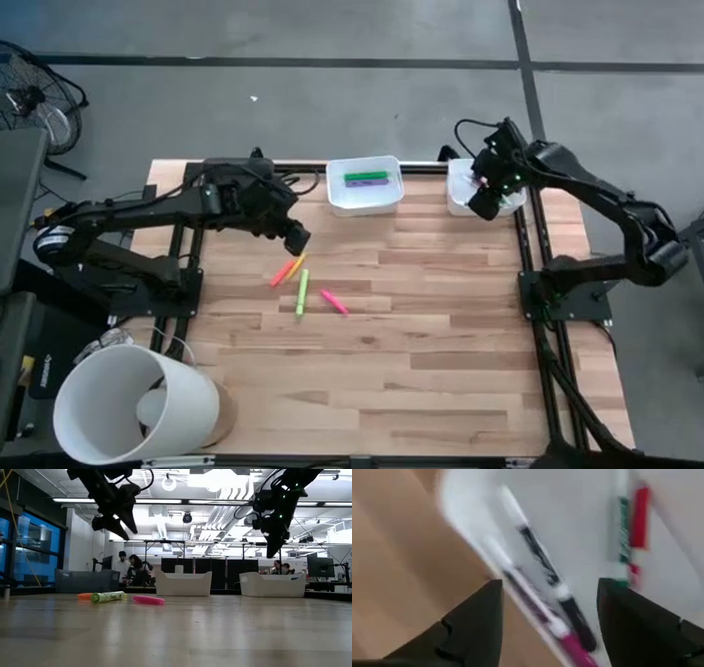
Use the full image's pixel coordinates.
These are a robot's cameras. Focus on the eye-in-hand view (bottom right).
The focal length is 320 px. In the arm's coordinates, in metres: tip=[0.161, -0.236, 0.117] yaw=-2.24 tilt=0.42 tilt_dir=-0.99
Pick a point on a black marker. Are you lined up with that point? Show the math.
Black marker: at (533, 551)
Spot straight below the gripper: (513, 568)
Error right in the picture ≈ 0.014 m
Error up in the picture ≈ 0.013 m
Picture right, in the arm's axes = (cos(yaw), sin(yaw)) = (cos(-2.24), sin(-2.24)) = (-0.620, -0.784)
Picture up, in the arm's axes = (-sin(yaw), cos(yaw)) = (0.784, -0.620)
Move = error right × picture right + error up × picture up = 0.014 × (-0.620, -0.784) + 0.013 × (0.784, -0.620) = (0.002, -0.019) m
Goal = tip + move = (0.161, -0.236) + (0.002, -0.019) = (0.163, -0.255) m
Length of the move = √(0.002² + (-0.019)²) = 0.019 m
Lined up (within 0.02 m)? 0.019 < 0.02, so yes
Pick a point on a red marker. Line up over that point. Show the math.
Red marker: at (639, 521)
Spot straight below the gripper: (513, 568)
Error right in the picture ≈ 0.091 m
Error up in the picture ≈ 0.035 m
Picture right, in the arm's axes = (cos(yaw), sin(yaw)) = (cos(-2.24), sin(-2.24)) = (-0.620, -0.784)
Picture up, in the arm's axes = (-sin(yaw), cos(yaw)) = (0.784, -0.620)
Move = error right × picture right + error up × picture up = 0.091 × (-0.620, -0.784) + 0.035 × (0.784, -0.620) = (-0.029, -0.093) m
Goal = tip + move = (0.161, -0.236) + (-0.029, -0.093) = (0.132, -0.329) m
Length of the move = √((-0.029)² + (-0.093)²) = 0.097 m
Lined up already (within 0.02 m)? 0.097 ≥ 0.02, so no
